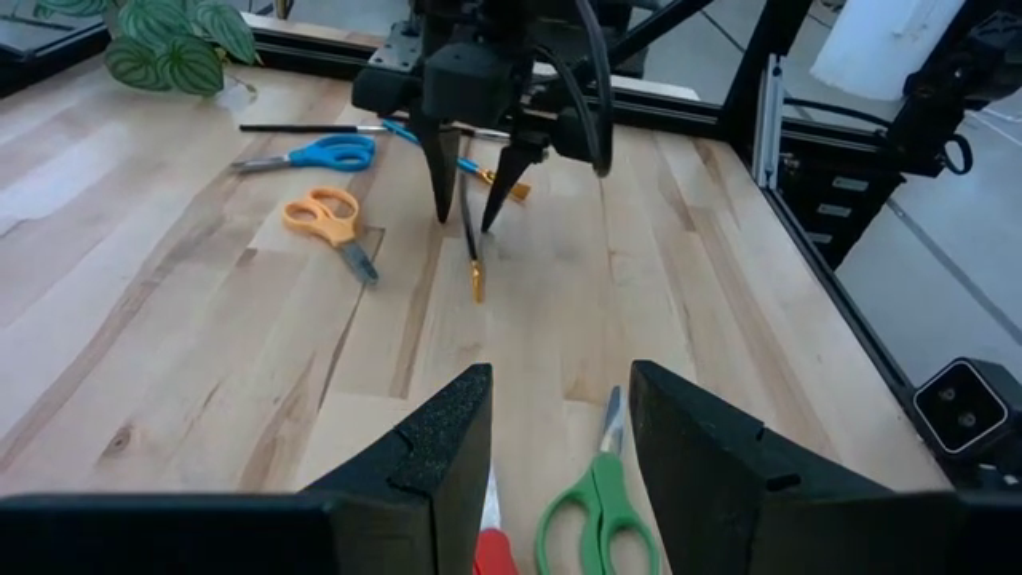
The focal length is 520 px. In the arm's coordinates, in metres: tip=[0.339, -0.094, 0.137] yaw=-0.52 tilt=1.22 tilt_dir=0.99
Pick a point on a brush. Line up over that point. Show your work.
Brush: pixel (473, 262)
Going straight down, the gripper lands: below the picture
Gap right in the picture ≈ -0.018 m
Gap up in the picture ≈ 0.229 m
Picture right, in the arm's axes = (cos(yaw), sin(yaw)) = (cos(-0.52), sin(-0.52)) = (0.868, -0.497)
Picture up, in the arm's axes = (-sin(yaw), cos(yaw)) = (0.497, 0.868)
Move = gap right × picture right + gap up × picture up = -0.018 × (0.868, -0.497) + 0.229 × (0.497, 0.868) = (0.098, 0.208) m
Goal = tip + move = (0.339, -0.094) + (0.098, 0.208) = (0.437, 0.114) m
Length of the move = √(0.098² + 0.208²) = 0.230 m
Lined up before moving (within 0.02 m)? 0.230 ≥ 0.02, so no
